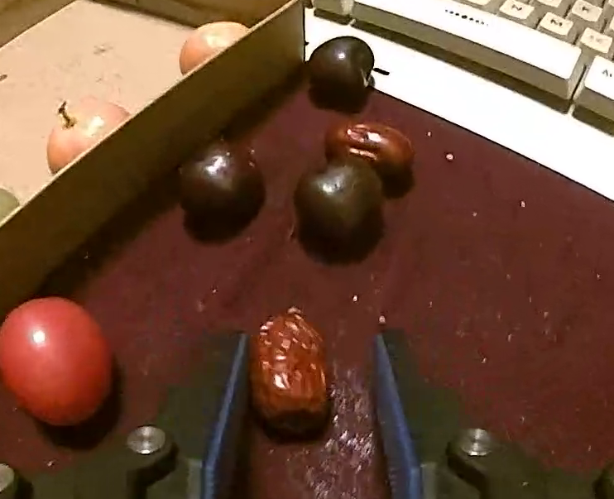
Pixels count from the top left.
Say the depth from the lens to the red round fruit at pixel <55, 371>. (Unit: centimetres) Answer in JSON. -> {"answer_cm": 10.9}
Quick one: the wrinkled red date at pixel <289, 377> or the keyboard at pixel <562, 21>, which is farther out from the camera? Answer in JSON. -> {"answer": "keyboard"}
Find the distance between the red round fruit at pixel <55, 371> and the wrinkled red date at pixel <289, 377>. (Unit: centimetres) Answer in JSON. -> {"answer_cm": 5.7}
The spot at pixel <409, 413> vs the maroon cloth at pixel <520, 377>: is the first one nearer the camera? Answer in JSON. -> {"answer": true}
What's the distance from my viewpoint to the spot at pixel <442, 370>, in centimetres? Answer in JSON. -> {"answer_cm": 12.9}
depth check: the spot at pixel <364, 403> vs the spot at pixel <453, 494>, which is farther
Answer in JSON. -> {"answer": "spot at pixel <364, 403>"}
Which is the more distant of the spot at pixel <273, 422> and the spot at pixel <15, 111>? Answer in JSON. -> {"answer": "spot at pixel <15, 111>"}
